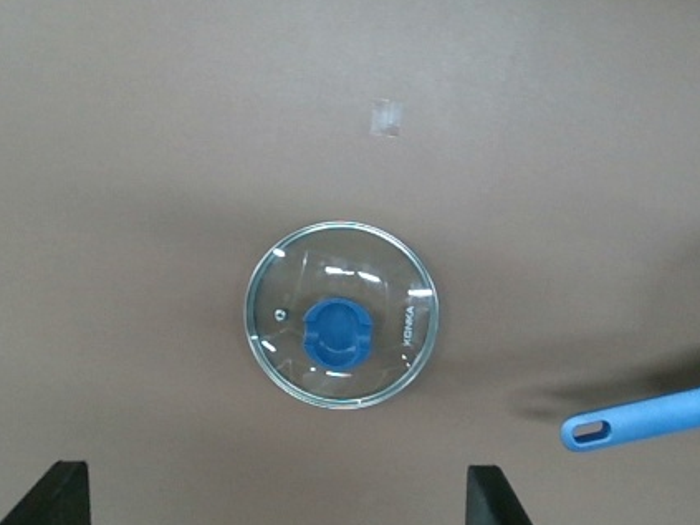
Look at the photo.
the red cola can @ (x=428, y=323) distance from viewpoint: no red cola can in view
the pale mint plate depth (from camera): pale mint plate not visible
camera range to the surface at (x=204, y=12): 20.5 in
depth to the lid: 20.3 in
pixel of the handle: (x=664, y=413)
